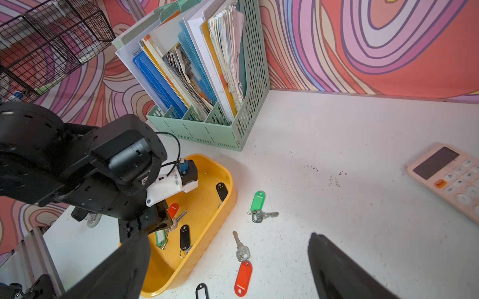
> If you rotated this photo by 180 degrees, would the silver key near (258,215) be the higher of the two, compared with the red tag near (245,271)?
no
> With y measured upward from the image's bottom edge, which of the red tag near (245,271) or the silver key near (258,215) comes first when sorting by y descending?
the silver key
